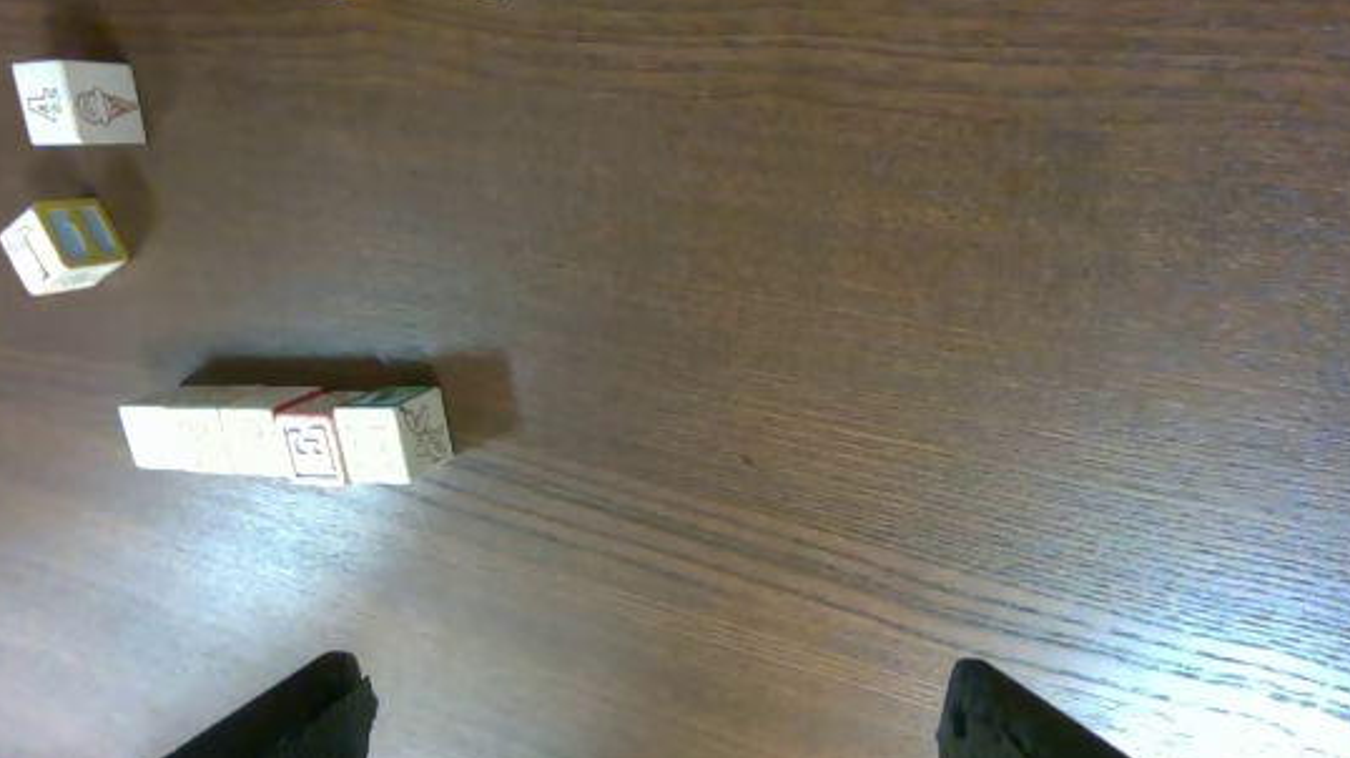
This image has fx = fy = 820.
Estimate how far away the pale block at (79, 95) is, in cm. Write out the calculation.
Physical span: about 3.1 cm
Edges: (79, 61), (79, 144)
Span in pixels = 144 - 61 = 83 px
Distance from the camera = focal length * physical span / span in pixels = 820 * 3.1 / 83 = 30.6 cm
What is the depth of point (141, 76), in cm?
33.0
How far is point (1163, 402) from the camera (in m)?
0.23
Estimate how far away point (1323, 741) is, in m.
0.24
